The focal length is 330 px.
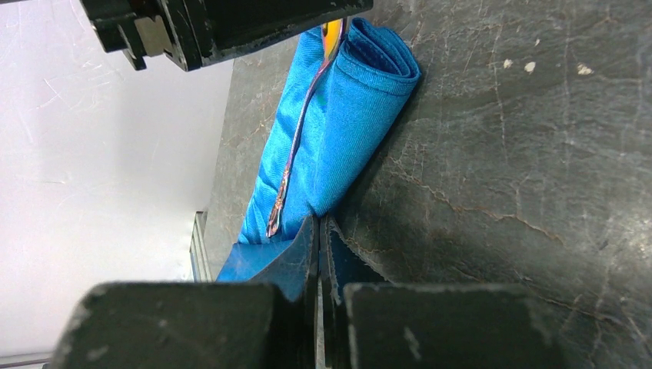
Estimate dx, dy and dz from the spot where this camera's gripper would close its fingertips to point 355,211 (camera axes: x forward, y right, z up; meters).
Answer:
(0.007, 0.016, 0.004)

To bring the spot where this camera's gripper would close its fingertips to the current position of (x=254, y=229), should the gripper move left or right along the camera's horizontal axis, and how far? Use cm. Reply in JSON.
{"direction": "left", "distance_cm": 4.7}

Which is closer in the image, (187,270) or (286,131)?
(286,131)

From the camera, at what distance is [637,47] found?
0.232 ft

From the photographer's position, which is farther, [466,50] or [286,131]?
[286,131]

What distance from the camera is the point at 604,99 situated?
7.4 centimetres

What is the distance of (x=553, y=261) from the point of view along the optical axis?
8.0cm

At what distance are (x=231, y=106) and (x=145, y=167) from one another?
19.7cm

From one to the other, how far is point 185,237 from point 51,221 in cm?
19.0

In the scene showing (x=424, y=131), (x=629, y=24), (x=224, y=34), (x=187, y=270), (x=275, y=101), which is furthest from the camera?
(x=187, y=270)

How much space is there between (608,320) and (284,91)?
0.584 ft

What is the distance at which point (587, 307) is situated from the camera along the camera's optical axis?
0.241 ft

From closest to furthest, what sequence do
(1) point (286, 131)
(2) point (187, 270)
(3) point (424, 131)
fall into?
(3) point (424, 131)
(1) point (286, 131)
(2) point (187, 270)

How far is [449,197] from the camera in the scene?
4.32 inches

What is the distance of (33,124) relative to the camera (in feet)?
1.414

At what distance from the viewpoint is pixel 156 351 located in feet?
0.100

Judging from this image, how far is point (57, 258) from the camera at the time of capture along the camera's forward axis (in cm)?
50.8

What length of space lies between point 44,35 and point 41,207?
234 millimetres

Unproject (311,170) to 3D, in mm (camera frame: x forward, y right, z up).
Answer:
(162, -6, 7)

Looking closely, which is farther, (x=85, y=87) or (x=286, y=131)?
(x=85, y=87)

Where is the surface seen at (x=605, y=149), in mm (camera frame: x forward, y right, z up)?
(73, 63, 8)

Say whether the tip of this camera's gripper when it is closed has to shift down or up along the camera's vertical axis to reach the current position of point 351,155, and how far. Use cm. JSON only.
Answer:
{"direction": "up", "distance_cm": 2.9}

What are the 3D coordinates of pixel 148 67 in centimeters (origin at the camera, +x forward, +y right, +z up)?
(45.6, -24.3, 16.4)

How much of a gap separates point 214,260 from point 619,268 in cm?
40.7

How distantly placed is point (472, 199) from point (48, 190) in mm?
569

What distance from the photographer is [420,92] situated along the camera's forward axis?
4.97 inches

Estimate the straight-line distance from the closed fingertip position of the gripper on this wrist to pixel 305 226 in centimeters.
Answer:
2.1
